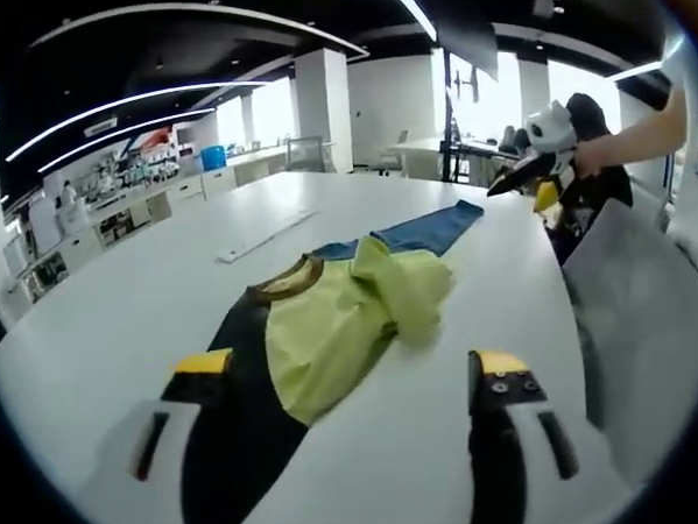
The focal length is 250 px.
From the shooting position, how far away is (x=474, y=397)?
7.7 centimetres

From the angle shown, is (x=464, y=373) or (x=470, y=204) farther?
(x=470, y=204)

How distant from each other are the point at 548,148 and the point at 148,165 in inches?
264.10

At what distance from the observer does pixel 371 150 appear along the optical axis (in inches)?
199.94

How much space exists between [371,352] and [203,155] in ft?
9.408

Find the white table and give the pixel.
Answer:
(107, 316)

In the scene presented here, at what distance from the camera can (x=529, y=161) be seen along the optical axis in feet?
0.977

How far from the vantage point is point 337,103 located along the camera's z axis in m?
3.970

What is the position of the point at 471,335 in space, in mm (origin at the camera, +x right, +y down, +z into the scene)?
(140, 86, 249)

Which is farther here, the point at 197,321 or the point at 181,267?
the point at 181,267

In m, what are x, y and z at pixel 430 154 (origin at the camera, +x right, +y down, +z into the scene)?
(0.790, -1.035, 2.126)

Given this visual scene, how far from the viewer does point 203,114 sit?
5.581 meters

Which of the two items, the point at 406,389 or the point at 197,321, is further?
the point at 197,321

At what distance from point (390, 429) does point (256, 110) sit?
7004 mm

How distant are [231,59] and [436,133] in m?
4.545

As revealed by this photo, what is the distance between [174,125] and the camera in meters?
4.884

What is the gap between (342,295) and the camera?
33.0 centimetres

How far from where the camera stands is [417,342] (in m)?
0.251
